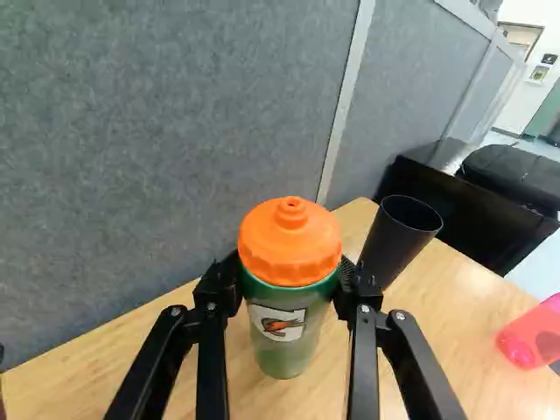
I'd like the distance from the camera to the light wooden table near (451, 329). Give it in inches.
14.0 in
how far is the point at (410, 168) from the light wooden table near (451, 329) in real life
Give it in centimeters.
50.4 cm
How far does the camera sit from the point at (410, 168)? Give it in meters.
0.686 m
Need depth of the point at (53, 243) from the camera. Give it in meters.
0.237 m
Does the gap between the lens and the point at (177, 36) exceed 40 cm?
no
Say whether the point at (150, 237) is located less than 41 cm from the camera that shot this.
yes
